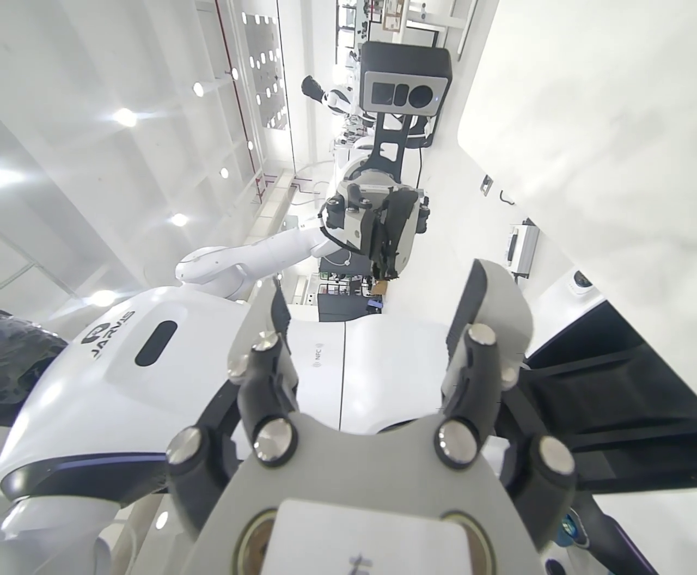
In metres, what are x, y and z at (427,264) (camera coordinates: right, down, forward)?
(0.648, -0.043, 2.714)

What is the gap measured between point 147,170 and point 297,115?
3796 mm

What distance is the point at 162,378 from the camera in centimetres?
31.8

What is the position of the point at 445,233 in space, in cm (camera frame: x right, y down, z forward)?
(72.3, -33.7, 230.5)

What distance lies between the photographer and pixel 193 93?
4.966 meters

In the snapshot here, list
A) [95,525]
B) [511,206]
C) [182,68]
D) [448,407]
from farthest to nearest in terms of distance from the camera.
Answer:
[182,68] > [511,206] > [95,525] > [448,407]

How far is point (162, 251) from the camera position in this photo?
15.467 feet

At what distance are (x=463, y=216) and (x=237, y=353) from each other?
2.117 meters

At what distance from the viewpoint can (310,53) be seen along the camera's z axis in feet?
18.386

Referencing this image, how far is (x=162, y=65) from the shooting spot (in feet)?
14.099

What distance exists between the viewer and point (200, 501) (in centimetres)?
5.5

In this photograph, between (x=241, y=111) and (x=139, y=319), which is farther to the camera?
(x=241, y=111)

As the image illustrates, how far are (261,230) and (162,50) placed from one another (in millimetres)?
3869

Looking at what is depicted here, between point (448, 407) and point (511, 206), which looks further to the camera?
point (511, 206)

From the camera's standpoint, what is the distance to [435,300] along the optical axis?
7.918 feet

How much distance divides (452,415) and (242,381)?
0.203 feet

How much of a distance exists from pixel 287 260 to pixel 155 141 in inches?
222.56

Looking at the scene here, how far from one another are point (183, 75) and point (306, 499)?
698.3cm

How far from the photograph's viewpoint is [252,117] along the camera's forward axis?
261.52 inches

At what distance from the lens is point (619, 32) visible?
0.249m

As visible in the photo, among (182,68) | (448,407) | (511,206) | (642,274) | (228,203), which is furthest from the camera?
(228,203)

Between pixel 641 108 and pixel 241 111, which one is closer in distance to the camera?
pixel 641 108

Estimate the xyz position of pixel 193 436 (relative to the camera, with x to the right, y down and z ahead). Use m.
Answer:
(-0.047, 0.044, 0.064)
